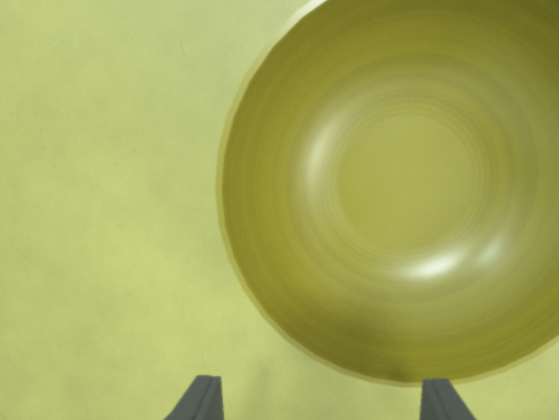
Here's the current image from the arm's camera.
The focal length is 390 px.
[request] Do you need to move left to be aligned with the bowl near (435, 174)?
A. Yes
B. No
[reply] B.
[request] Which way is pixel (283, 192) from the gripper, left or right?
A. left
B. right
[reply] A.
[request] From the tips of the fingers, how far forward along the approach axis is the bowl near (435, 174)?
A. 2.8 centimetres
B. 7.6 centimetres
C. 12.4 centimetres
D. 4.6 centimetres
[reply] C.
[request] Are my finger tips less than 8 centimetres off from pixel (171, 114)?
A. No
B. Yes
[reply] A.
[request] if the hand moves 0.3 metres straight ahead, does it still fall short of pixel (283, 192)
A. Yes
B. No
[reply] B.
